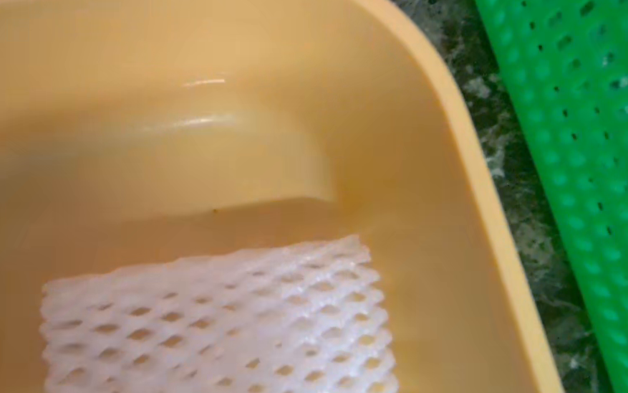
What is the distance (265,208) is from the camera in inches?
6.45

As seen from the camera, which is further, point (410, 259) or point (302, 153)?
point (302, 153)

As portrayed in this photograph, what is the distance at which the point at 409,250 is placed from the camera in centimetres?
13.7

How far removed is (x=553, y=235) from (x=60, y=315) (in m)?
0.17

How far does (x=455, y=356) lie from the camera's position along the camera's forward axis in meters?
0.13

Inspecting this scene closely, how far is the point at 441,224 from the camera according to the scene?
4.90 inches

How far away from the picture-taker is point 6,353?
0.13 meters

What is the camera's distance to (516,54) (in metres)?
0.19

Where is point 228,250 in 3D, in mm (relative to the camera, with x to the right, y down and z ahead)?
(-29, 17, 157)

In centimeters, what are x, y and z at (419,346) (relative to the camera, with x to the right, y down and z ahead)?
(2.7, 3.8, 13.8)

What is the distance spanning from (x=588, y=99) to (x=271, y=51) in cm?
9.2

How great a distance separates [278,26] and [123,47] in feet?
0.13

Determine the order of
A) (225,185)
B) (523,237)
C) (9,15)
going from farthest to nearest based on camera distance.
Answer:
(523,237), (225,185), (9,15)

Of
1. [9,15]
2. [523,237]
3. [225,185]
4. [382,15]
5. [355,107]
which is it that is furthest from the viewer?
[523,237]

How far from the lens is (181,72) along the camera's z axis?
13.6 cm

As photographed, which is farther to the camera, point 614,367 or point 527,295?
point 614,367

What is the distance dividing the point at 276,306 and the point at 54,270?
0.234 ft

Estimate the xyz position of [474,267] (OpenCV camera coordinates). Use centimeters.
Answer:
(3.5, 1.5, 11.8)

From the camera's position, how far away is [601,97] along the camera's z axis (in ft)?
0.50

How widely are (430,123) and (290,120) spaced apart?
55 mm

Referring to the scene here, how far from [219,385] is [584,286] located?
129 millimetres

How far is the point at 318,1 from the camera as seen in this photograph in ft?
0.39

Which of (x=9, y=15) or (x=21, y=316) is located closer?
(x=9, y=15)
